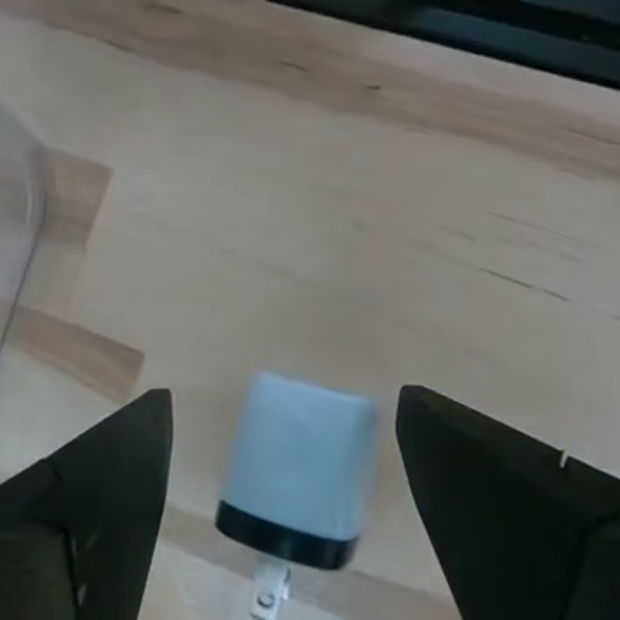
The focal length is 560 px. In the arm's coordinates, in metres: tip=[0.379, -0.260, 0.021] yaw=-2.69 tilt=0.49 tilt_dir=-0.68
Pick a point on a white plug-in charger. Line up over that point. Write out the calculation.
White plug-in charger: pixel (298, 469)
Spot straight below the gripper: (295, 410)
Offset right in the image: about 0.001 m
Offset up in the image: about -0.013 m
Image right, in the arm's axes = (cos(yaw), sin(yaw)) = (cos(-2.69), sin(-2.69)) = (-0.900, -0.436)
Image up, in the arm's axes = (-sin(yaw), cos(yaw)) = (0.436, -0.900)
Move = offset right * image right + offset up * image up = 0.001 * (-0.900, -0.436) + (-0.013) * (0.436, -0.900) = (-0.007, 0.011) m
Goal = tip + move = (0.379, -0.260) + (-0.007, 0.011) = (0.372, -0.249) m
Length of the move = sqrt((-0.007)^2 + 0.011^2) = 0.013 m
Already lined up (within 0.02 m)? 0.013 < 0.02, so yes
